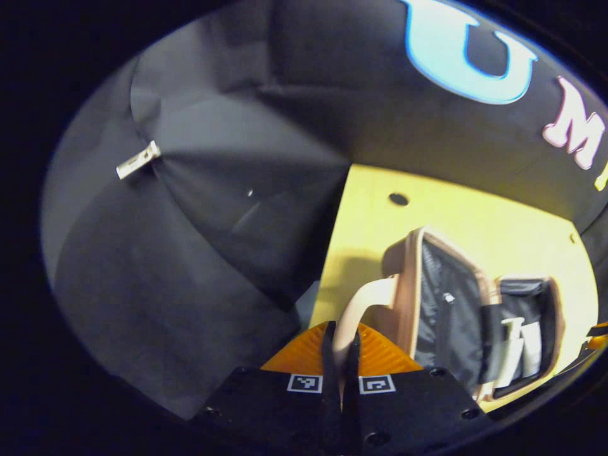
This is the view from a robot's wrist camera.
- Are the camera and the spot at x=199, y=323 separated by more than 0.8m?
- No.
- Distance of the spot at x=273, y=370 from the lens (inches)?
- 2.7in.
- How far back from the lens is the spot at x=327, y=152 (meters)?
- 0.524m.
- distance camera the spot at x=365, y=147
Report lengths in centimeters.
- 48.1cm.
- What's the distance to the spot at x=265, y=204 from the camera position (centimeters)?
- 58.2cm.
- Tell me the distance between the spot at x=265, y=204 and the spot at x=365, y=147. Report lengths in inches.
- 13.2in.
